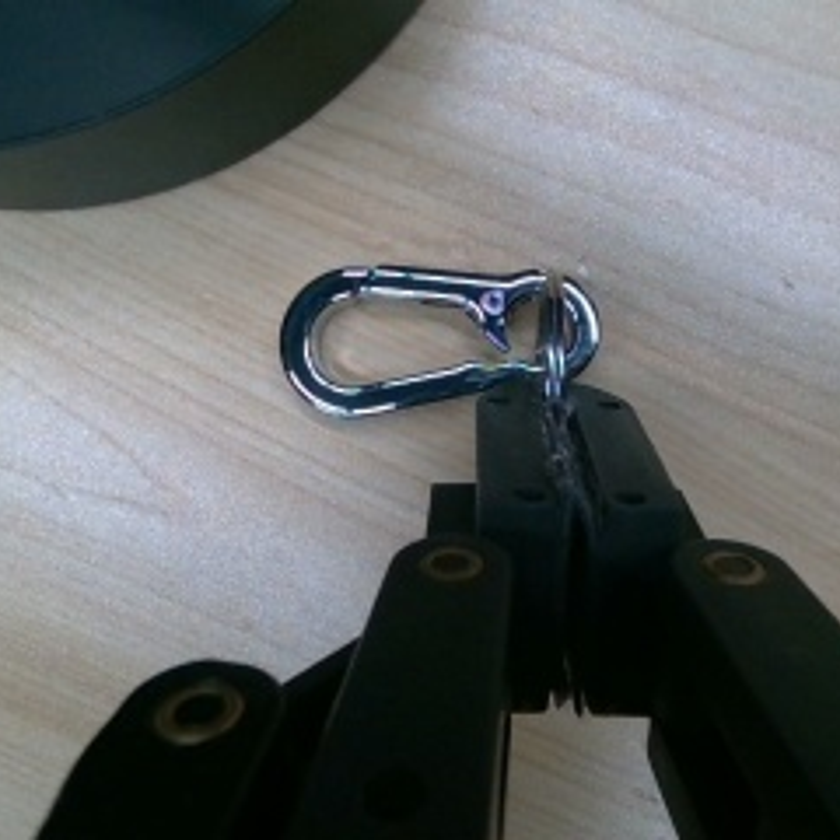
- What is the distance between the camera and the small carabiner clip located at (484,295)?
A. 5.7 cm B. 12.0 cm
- B
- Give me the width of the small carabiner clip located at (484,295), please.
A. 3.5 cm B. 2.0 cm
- B
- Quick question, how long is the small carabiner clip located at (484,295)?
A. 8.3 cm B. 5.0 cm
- B
